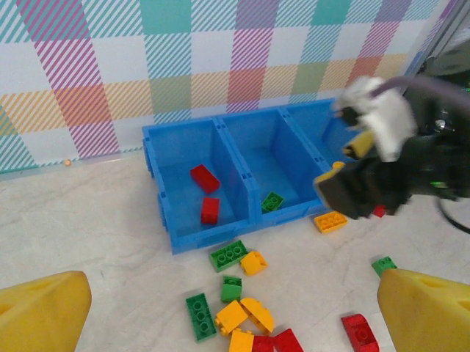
(1) Quick one: is the small green lego at [232, 282] under 0.64 inches wide?
Options: Yes | No
Solution: No
(2) If I'm looking through this camera, how far away is the blue tray at [260, 152]?
Options: 16.1 inches | 27.7 inches
Solution: 27.7 inches
(3) What's the z-distance of the small green lego at [232, 282] from the camera?
Options: 9.9 inches | 18.9 inches
Solution: 18.9 inches
